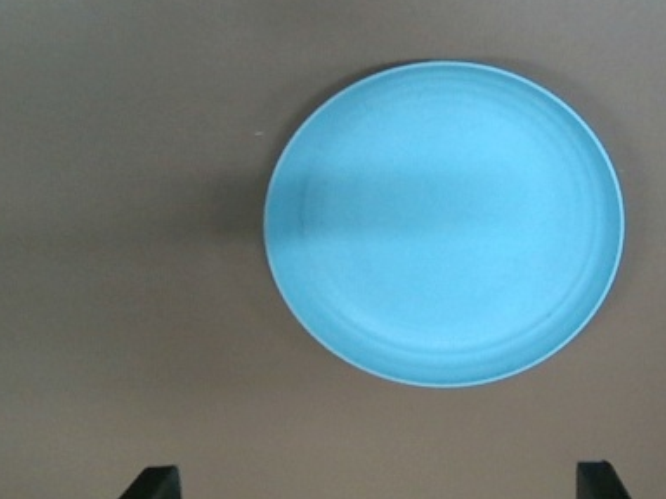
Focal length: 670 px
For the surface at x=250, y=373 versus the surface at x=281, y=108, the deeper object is the surface at x=250, y=373.
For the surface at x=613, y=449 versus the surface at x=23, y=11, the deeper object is the surface at x=613, y=449.
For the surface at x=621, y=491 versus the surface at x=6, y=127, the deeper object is the surface at x=6, y=127.
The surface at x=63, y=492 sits 523 millimetres from the camera.
